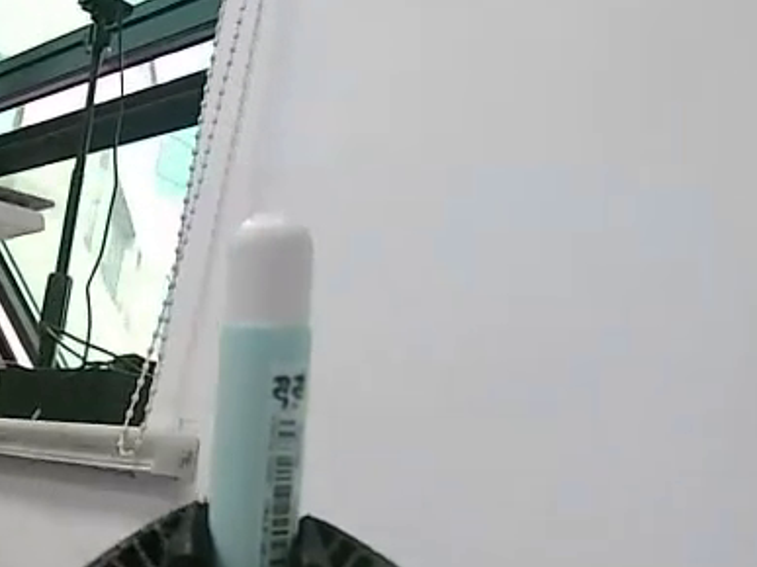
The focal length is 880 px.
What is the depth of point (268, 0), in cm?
70.4
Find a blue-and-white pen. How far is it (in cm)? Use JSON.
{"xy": [263, 366], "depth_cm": 11.5}
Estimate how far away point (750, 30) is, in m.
0.469
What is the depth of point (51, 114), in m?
1.225
